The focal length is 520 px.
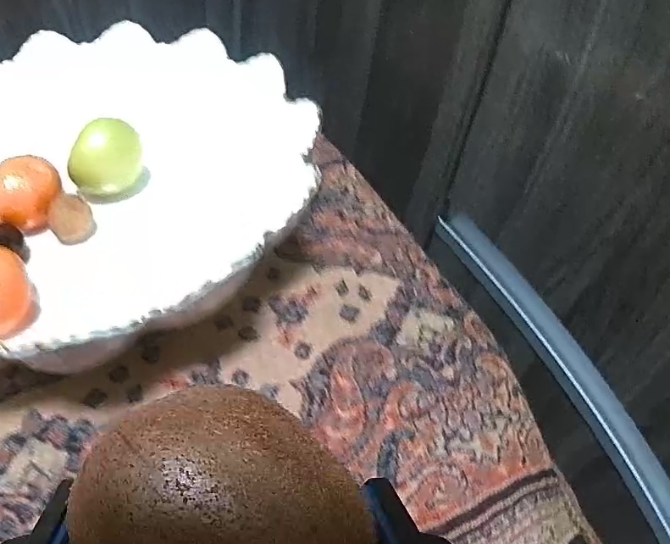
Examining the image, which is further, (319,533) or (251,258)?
(251,258)

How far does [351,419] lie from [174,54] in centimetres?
26.8

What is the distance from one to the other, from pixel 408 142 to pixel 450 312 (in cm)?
20.9

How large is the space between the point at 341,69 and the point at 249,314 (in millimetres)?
313

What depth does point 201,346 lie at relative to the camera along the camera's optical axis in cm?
23.7

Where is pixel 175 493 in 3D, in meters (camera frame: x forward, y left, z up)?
(0.076, 0.025, -0.035)

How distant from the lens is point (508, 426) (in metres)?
0.234

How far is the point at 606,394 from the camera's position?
13.10 inches

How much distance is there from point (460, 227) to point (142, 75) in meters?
0.275

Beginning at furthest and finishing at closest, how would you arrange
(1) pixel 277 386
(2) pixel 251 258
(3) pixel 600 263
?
(3) pixel 600 263 → (1) pixel 277 386 → (2) pixel 251 258

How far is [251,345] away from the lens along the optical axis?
24.3 centimetres

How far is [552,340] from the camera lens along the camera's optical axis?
367 mm

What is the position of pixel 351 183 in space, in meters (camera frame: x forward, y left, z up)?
(0.346, -0.012, 0.059)

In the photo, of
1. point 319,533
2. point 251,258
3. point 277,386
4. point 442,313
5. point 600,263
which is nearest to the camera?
point 319,533

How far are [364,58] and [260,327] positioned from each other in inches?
11.76

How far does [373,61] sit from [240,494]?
1.394 ft

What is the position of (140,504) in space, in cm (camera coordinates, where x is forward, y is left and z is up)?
(7.5, 3.1, -3.8)

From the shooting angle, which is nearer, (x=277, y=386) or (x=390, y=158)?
(x=277, y=386)

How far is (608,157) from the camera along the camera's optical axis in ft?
0.934

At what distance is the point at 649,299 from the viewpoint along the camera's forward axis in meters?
0.286

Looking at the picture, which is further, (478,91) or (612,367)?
(478,91)

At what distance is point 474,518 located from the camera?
20.1 cm

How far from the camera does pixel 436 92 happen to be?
1.276 ft
